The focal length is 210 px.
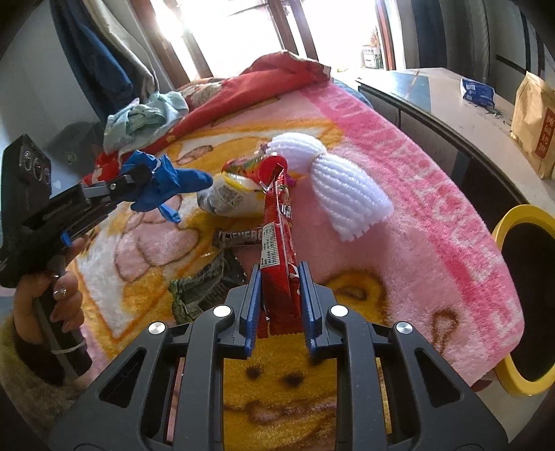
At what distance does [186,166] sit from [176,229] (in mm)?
151

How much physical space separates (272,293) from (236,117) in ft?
1.370

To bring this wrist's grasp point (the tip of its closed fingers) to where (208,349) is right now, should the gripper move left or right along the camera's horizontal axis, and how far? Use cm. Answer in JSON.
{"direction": "left", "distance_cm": 2.3}

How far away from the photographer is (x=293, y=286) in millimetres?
107

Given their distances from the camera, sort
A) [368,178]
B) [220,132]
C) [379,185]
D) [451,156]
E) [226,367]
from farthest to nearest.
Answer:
[451,156], [220,132], [379,185], [368,178], [226,367]

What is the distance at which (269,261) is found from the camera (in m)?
0.114

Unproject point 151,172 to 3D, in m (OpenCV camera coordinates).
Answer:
(-0.113, -0.043, 0.164)

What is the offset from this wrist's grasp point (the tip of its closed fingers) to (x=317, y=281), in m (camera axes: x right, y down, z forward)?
(0.030, 0.010, 0.030)

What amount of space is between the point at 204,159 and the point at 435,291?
360 millimetres

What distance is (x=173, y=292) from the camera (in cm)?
16.9

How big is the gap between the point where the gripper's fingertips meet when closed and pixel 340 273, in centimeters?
5.5

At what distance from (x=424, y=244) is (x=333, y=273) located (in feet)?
0.266

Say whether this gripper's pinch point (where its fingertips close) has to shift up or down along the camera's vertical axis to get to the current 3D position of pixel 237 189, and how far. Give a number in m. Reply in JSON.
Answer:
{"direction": "up", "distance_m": 0.063}

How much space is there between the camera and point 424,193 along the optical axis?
17.5 cm

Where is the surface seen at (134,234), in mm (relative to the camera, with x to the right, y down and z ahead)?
(-223, 21, 278)

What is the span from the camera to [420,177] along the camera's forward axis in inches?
7.37

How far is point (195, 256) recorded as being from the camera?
21.1cm

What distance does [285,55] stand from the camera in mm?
397

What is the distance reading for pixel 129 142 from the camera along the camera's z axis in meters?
0.457

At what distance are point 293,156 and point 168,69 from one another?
155.3 cm

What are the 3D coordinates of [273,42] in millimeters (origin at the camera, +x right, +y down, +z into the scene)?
(-31, -1312, 1167)

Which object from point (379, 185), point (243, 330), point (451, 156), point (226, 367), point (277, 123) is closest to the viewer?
point (243, 330)

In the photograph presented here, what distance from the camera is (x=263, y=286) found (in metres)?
0.109

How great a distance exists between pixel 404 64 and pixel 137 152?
186.9 cm

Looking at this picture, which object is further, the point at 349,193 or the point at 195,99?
the point at 195,99

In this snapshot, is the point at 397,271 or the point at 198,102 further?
the point at 198,102

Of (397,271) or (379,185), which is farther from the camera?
(379,185)
